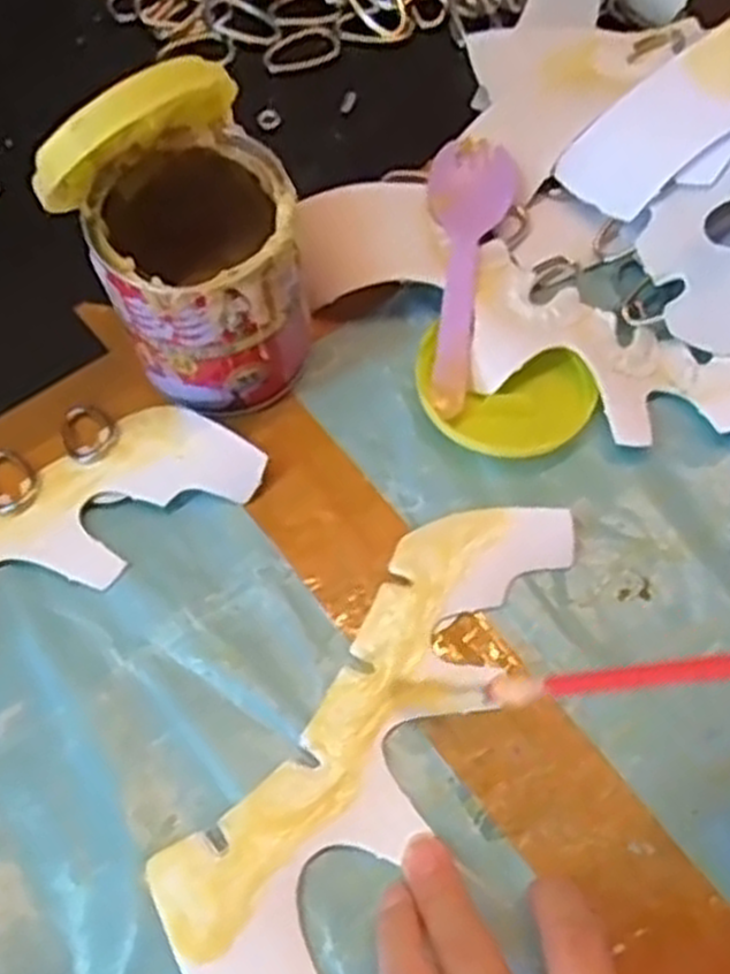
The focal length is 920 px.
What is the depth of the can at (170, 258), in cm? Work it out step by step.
Opposite edges: (105, 90), (290, 389)
Actual size ≈ 11.3 cm
Apparent size = √((290 − 105)² + (389 − 90)²) = 352 px
Depth = focal length × actual size / apparent size = 920 × 11.3 / 352 = 29.5 cm
